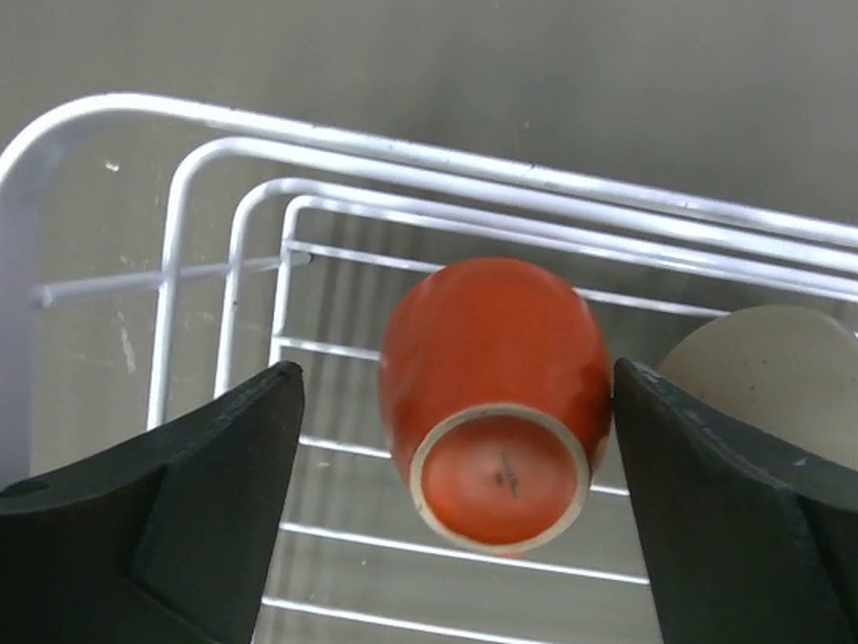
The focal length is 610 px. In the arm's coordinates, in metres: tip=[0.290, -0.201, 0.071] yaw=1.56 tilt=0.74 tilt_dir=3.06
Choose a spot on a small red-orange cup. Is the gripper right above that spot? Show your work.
Small red-orange cup: pixel (498, 390)
Where the gripper would land: (455, 375)
Offset right in the image ≈ 0.008 m
Offset up in the image ≈ 0.003 m
Image right, in the arm's axes = (cos(yaw), sin(yaw)) = (cos(1.56), sin(1.56)) = (0.011, 1.000)
Image up, in the arm's axes = (-sin(yaw), cos(yaw)) = (-1.000, 0.011)
Move = offset right · image right + offset up · image up = 0.008 · (0.011, 1.000) + 0.003 · (-1.000, 0.011) = (-0.003, 0.008) m
Target = tip + move = (0.290, -0.201) + (-0.003, 0.008) = (0.287, -0.193) m
Distance to move = √((-0.003)² + 0.008²) = 0.009 m
Lined up (within 0.02 m)? 0.009 < 0.02, so yes
